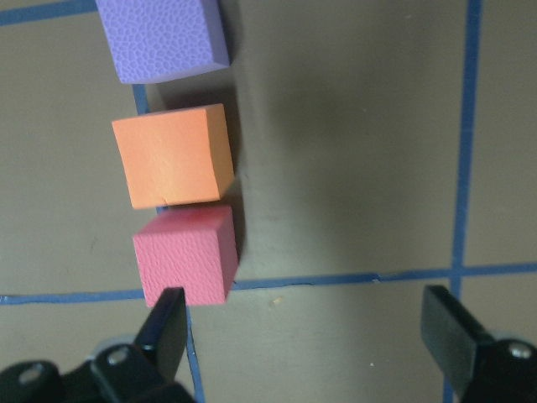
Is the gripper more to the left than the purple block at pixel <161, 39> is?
no

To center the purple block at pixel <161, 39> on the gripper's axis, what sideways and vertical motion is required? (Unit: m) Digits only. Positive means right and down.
[-0.079, -0.114]

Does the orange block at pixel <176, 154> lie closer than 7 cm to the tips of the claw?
no

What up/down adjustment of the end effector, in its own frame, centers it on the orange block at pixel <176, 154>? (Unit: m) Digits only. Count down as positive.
-0.048

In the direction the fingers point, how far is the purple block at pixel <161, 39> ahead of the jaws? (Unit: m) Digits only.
0.089

